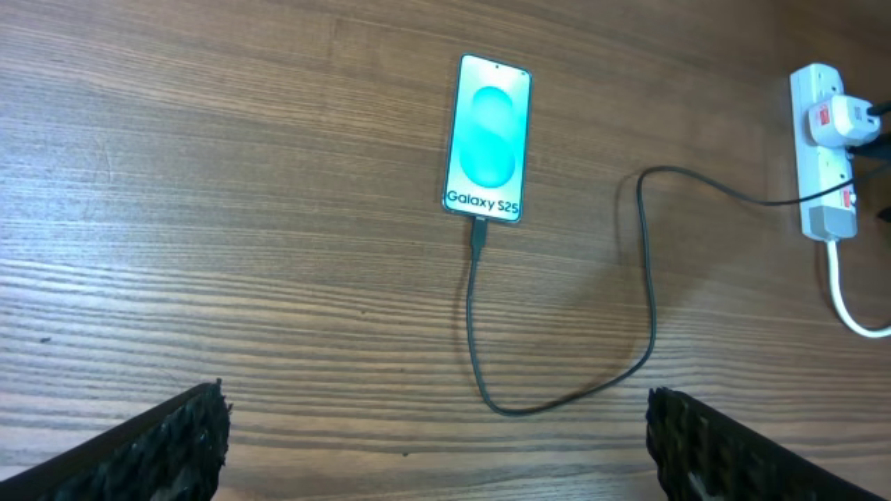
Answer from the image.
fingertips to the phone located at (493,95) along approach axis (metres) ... 0.35
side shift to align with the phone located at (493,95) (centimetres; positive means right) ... 4
